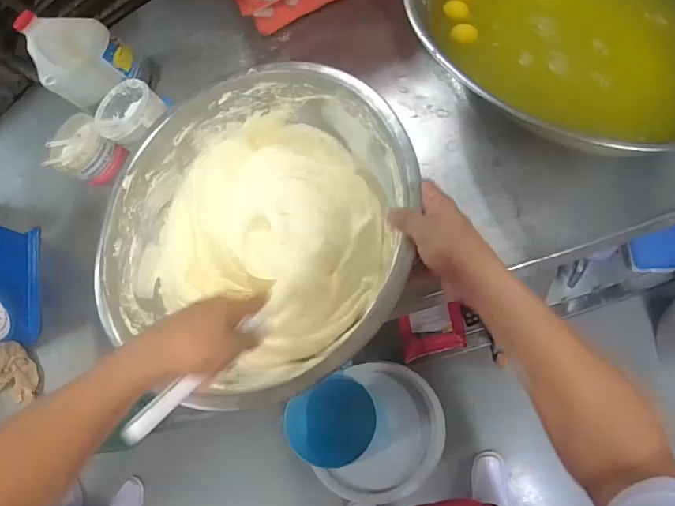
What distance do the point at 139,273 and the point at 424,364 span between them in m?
0.86

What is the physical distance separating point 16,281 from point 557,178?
35.89 inches

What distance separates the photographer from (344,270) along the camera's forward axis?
1.759ft

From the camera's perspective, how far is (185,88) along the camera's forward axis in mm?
800

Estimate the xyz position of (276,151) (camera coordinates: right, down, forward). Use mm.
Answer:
(-78, -138, 642)

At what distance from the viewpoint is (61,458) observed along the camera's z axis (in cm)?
26.9

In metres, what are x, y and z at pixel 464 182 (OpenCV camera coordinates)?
(0.166, -0.094, 0.610)

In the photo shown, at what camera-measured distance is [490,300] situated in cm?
37.9

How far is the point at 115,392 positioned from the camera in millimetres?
320

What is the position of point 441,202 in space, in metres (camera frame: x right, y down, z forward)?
(0.095, -0.047, 0.434)

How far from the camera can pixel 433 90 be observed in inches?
26.53

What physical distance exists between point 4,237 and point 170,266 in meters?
0.43

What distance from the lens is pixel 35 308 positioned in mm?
778

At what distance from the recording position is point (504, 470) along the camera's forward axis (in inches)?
47.79

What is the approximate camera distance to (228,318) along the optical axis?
399 millimetres
